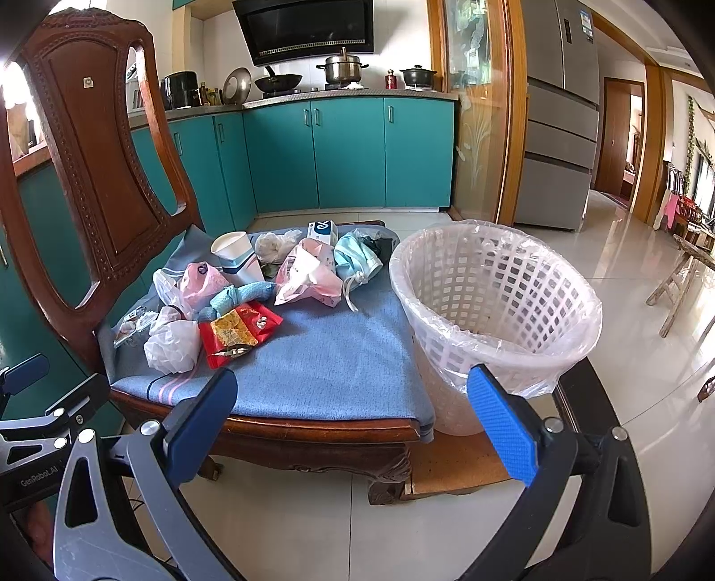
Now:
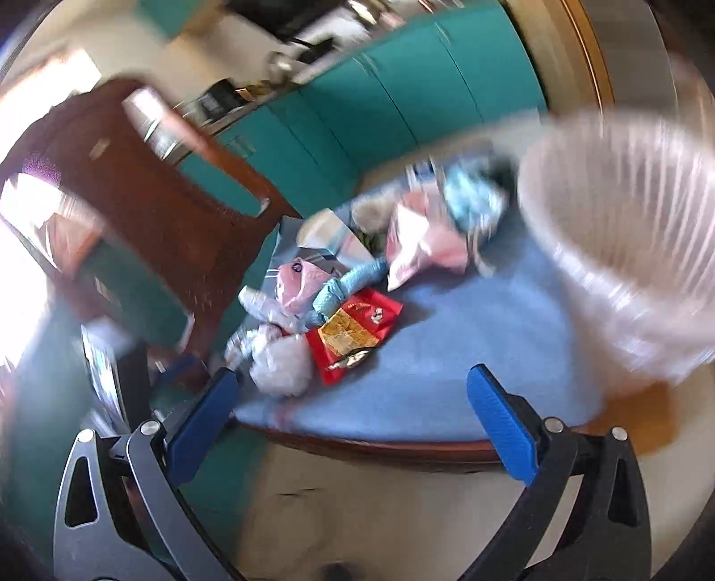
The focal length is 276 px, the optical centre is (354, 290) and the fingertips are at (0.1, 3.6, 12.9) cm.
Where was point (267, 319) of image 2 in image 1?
[170, 302]
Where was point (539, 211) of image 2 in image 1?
[402, 274]
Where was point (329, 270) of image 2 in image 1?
[228, 279]
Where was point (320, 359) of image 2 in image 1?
[208, 346]
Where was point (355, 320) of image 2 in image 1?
[243, 322]
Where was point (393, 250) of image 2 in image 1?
[281, 280]
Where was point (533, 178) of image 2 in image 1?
[405, 253]
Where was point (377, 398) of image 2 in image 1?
[252, 385]
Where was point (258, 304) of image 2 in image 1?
[168, 287]
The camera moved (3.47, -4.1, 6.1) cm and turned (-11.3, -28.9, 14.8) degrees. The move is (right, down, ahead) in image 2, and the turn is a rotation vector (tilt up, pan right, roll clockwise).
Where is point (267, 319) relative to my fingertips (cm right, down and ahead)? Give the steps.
In image 1: (170, 302)
Lens distortion: too large to triangulate
Depth ≈ 27.9 cm
Right of the camera ≈ -9.1 cm
Down from the camera ≈ 3.0 cm
Offset = (right, down, depth) - fingertips = (-9.1, 3.0, 27.9) - (0.1, 3.6, 12.9) = (-9.2, -0.6, 15.0) cm
Is that point where the fingertips would close? no
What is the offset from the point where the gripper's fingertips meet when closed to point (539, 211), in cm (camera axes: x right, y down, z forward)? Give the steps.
In image 1: (402, 274)
Lens distortion: too large to triangulate
Depth ≈ 16.2 cm
Right of the camera ≈ 13.6 cm
Down from the camera ≈ -5.8 cm
Offset = (right, down, depth) - fingertips = (13.6, -5.8, 16.2) - (0.1, 3.6, 12.9) = (13.5, -9.4, 3.3) cm
Is that point where the fingertips would close? no
